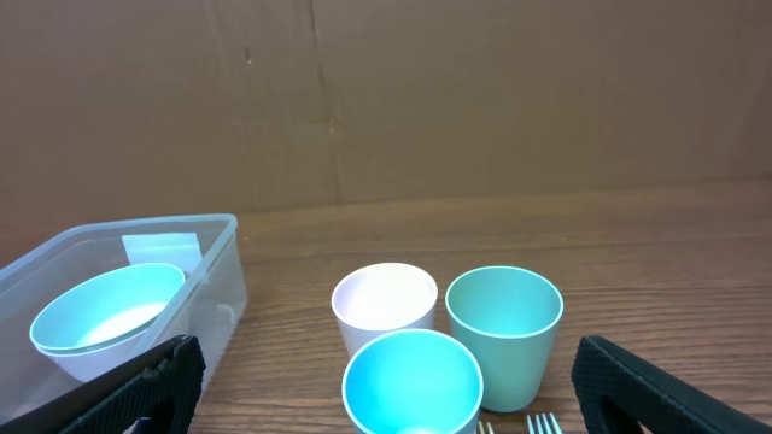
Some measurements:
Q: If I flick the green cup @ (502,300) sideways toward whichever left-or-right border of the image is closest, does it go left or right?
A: right
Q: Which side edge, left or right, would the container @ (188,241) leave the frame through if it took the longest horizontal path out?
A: right
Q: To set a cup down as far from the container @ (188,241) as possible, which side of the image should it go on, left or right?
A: right
